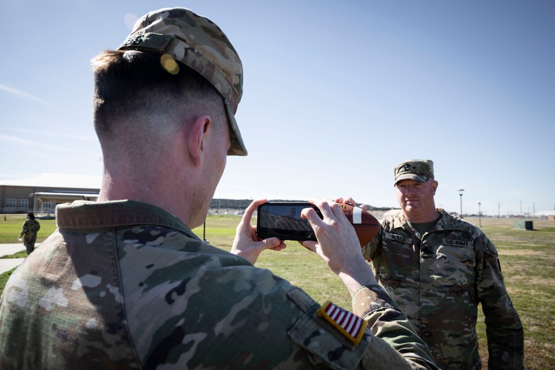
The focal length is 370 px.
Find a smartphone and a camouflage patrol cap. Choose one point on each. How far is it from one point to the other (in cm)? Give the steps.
Smartphone: at (284, 221), depth: about 78.3 cm
Camouflage patrol cap: at (194, 55), depth: about 51.5 cm
Difference in the image plane: about 28.6 cm
Depth difference = 78.3 - 51.5 = 26.8 cm
Straight-line distance = sqrt(difference in the image plane^2 + depth difference^2) = sqrt(28.6^2 + 26.8^2) = 39.2 cm
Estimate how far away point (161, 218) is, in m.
0.44
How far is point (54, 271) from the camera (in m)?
0.42
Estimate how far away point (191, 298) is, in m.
0.38
